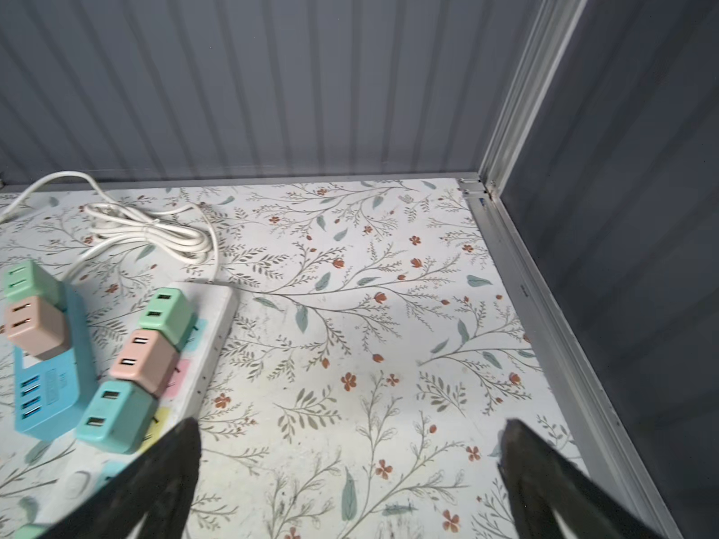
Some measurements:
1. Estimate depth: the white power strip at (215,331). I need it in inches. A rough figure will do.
roughly 12 inches
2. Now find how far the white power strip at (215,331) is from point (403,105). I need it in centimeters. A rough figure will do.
roughly 41 centimeters
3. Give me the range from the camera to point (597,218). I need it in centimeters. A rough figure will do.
roughly 36 centimeters
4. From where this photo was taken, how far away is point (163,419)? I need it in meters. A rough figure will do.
roughly 0.26 meters
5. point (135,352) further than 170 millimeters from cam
yes
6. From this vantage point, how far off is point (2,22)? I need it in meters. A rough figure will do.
roughly 0.35 meters
